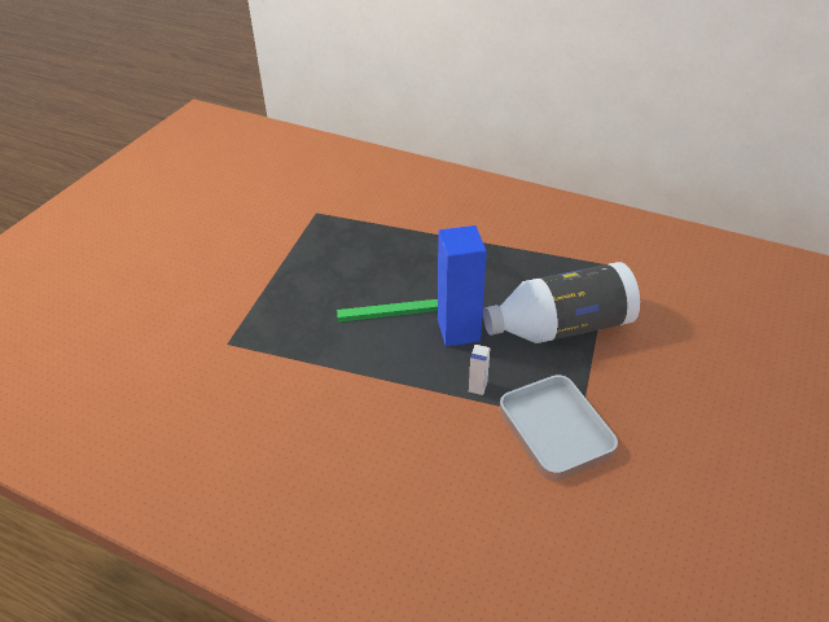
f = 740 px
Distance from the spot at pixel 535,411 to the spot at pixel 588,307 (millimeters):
125
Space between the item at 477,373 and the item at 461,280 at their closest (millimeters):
51
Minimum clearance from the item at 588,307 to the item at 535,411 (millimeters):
43
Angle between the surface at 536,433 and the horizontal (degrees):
0
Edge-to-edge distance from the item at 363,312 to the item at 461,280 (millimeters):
14
